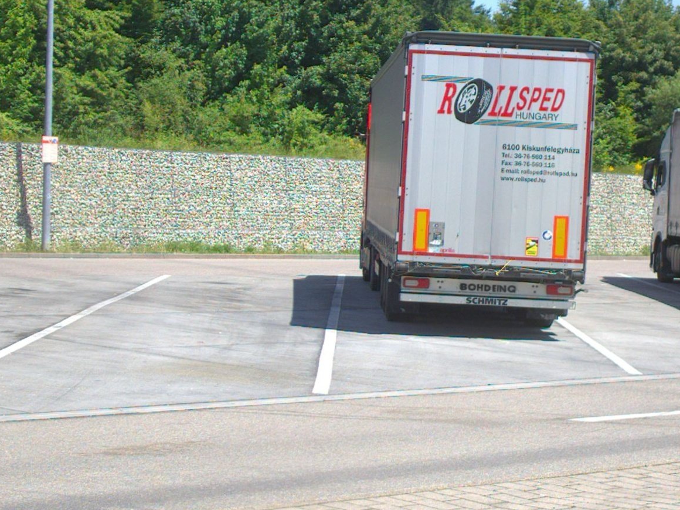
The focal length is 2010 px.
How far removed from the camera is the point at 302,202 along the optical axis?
54540 mm

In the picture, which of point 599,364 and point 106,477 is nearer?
point 106,477

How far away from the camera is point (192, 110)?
55066 millimetres

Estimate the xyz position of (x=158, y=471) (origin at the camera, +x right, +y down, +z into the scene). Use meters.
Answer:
(-1.14, 1.34, 12.56)

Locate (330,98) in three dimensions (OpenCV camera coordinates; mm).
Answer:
(-284, -4609, 59716)

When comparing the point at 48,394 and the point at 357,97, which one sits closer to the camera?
the point at 48,394

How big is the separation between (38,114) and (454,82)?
87.4 feet

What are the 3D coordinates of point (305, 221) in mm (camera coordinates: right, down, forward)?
(-944, -910, 54518)

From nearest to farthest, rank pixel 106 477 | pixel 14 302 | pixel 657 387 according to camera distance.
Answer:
pixel 106 477 < pixel 657 387 < pixel 14 302

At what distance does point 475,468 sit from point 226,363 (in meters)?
9.15

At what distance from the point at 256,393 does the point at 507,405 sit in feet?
7.88

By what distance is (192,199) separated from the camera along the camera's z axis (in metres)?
51.8

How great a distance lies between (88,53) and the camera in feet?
174

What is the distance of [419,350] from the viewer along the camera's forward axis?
2422cm

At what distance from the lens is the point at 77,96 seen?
2052 inches

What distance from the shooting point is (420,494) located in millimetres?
10441

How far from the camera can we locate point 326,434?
15.0 metres

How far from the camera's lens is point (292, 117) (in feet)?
190

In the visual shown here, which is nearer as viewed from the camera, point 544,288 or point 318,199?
point 544,288

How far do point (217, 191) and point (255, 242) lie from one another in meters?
1.77

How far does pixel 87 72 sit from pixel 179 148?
3.12m

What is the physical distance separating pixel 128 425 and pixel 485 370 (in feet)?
24.3

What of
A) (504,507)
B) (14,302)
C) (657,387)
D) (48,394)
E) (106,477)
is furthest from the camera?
(14,302)
